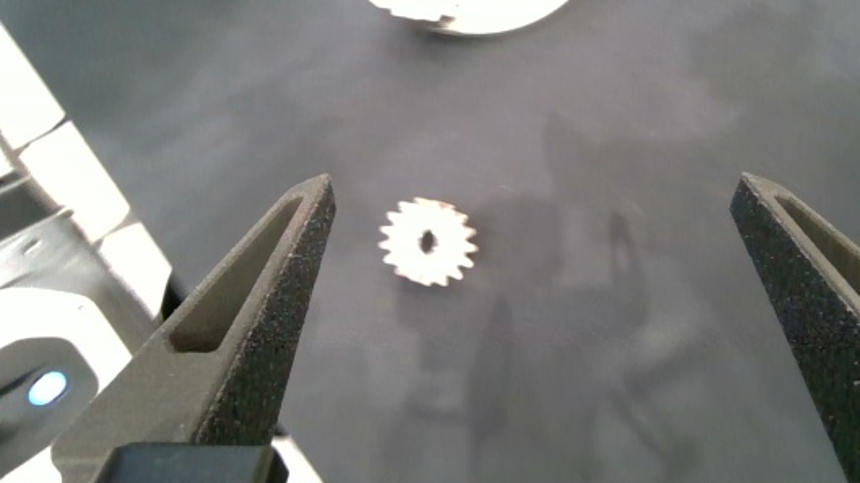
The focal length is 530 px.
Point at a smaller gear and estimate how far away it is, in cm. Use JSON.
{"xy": [430, 246], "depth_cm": 26.4}
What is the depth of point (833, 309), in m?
0.088
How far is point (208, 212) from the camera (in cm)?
29.3
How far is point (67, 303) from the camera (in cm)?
34.9
